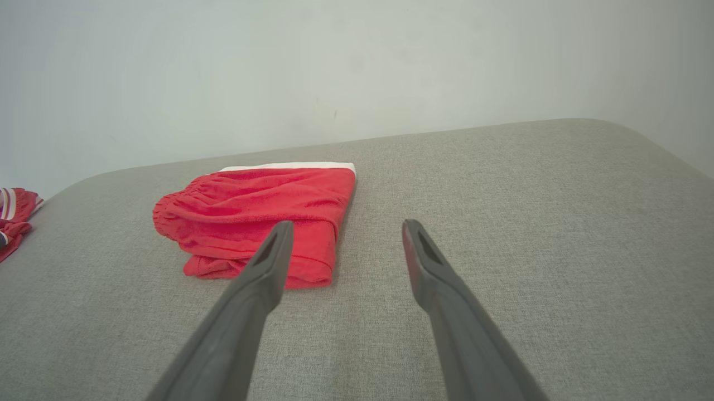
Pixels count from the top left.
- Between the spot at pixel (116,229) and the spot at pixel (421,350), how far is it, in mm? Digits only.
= 395
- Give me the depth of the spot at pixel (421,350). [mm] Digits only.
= 181
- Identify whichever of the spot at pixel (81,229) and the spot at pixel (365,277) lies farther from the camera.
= spot at pixel (81,229)
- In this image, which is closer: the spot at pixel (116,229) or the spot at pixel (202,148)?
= spot at pixel (116,229)
